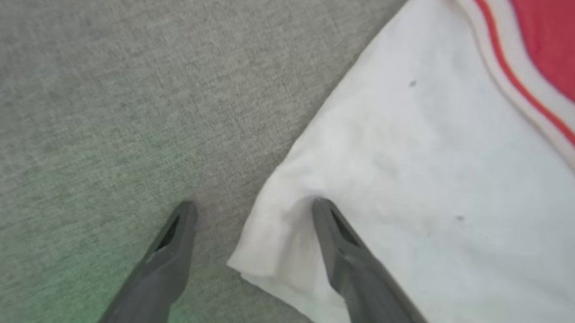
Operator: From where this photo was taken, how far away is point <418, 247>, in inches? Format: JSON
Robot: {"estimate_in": 4.7}
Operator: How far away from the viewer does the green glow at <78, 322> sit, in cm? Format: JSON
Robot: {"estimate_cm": 8.3}
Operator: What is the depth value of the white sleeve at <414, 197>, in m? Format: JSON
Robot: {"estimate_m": 0.116}
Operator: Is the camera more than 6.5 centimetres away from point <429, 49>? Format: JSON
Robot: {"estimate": true}
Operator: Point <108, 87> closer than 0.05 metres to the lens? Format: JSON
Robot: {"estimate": false}
